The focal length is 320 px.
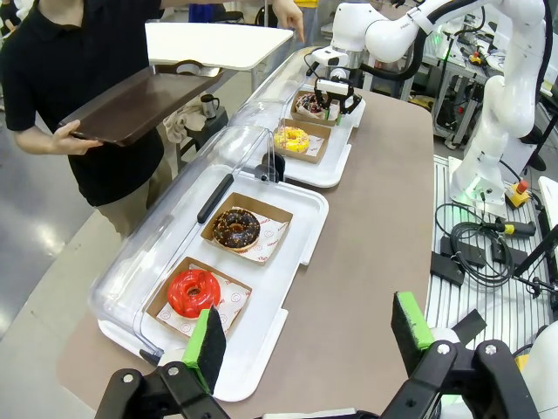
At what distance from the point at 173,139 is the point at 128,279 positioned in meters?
1.584

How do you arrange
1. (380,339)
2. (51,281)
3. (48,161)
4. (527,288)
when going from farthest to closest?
1. (48,161)
2. (51,281)
3. (527,288)
4. (380,339)

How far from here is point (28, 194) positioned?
184.5 cm

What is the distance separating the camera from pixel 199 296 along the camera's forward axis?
509 millimetres

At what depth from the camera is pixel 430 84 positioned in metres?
2.719

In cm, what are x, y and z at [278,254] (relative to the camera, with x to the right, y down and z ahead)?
(0.1, 7.7, 59.7)

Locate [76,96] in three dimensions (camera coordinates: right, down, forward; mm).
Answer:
(-429, -249, 545)

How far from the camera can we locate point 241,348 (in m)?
0.478

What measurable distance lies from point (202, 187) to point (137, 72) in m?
0.416

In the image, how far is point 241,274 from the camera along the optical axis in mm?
567

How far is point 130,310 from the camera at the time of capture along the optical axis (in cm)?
35.4

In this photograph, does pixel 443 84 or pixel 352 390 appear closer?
pixel 352 390

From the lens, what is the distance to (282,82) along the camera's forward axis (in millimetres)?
715

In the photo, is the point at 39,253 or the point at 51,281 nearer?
the point at 51,281

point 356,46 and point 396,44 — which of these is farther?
point 356,46

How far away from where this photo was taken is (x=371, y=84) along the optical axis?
260.2 cm

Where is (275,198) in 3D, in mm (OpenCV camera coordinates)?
(-7, -33, 685)

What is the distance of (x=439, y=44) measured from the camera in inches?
88.46

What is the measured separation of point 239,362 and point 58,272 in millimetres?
1520

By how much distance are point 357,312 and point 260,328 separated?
17.7 cm

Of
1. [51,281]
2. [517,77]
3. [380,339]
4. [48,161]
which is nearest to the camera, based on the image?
[380,339]

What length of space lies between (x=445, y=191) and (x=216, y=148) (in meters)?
0.797

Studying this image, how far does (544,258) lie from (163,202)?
113.4cm
